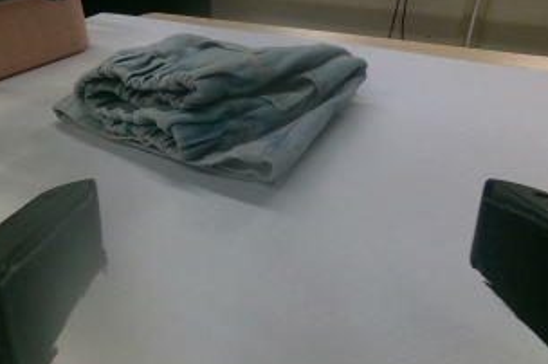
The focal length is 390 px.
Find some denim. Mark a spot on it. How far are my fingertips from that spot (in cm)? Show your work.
Where the fingertips would meet: at (280, 190), depth ≈ 11.2 cm
Denim: at (222, 105), depth ≈ 23.9 cm
Forward = object depth - fingertip depth = 23.9 - 11.2 = 12.7 cm
Right of the fingertips ≈ -2.5 cm
Down from the fingertips ≈ -4.4 cm
Distance = √(forward² + right² + down²) = √(12.7² + (-2.5)² + (-4.4)²) = 13.7 cm
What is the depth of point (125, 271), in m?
0.186
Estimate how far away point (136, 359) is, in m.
0.149
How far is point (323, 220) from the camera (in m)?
0.205
